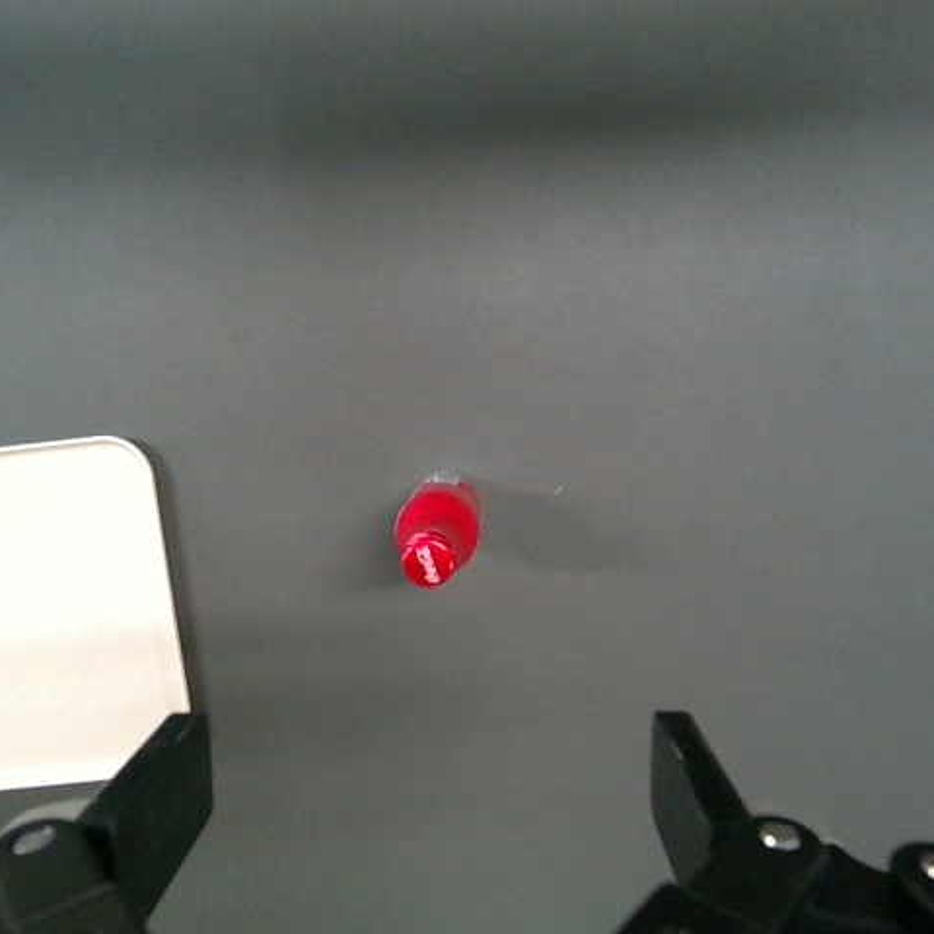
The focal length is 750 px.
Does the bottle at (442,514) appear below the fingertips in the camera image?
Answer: No.
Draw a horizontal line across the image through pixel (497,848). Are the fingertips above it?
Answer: Yes.
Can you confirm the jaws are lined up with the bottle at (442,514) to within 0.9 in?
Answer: yes
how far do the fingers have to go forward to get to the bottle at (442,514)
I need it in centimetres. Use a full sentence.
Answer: Along the tool axis, the bottle at (442,514) sits beyond the tool tip by 27.5 cm.
